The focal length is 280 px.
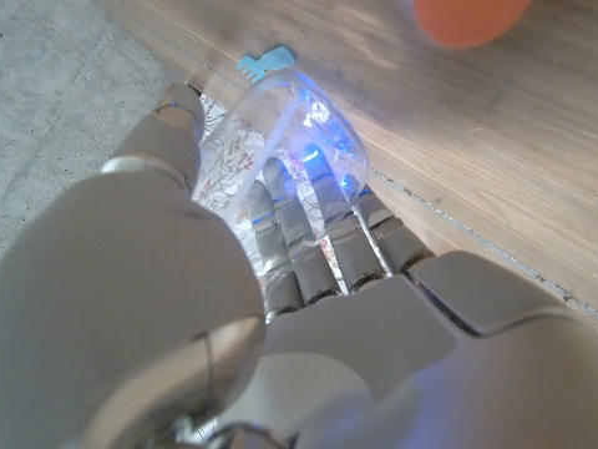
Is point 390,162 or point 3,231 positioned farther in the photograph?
point 3,231

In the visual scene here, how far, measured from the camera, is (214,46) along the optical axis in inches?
12.10

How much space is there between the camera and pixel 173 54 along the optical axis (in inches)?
20.24

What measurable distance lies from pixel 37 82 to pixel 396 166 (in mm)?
747

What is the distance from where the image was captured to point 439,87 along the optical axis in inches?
4.96

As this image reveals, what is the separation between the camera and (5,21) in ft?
1.778

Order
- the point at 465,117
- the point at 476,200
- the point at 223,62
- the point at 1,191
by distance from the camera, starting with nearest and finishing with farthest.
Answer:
the point at 465,117 → the point at 476,200 → the point at 223,62 → the point at 1,191

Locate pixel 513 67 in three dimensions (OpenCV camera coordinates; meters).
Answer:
(0.074, -0.050, 0.092)

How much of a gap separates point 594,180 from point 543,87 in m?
0.050

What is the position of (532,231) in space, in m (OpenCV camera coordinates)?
(0.162, 0.004, 0.182)

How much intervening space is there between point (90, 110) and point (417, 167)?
2.590 feet

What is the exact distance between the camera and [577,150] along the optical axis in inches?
4.02

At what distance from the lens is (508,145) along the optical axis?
0.126 m

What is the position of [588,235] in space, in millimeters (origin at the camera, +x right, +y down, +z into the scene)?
(159, 5, 142)

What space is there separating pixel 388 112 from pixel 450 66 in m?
0.067

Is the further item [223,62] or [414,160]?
[223,62]

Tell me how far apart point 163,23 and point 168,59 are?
0.863 ft

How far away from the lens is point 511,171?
14.2 centimetres

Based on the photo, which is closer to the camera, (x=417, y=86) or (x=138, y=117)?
(x=417, y=86)

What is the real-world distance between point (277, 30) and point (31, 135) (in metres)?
0.734

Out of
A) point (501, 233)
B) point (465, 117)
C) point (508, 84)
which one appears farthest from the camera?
point (501, 233)

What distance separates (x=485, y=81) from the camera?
10.6 cm

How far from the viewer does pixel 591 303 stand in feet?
0.713
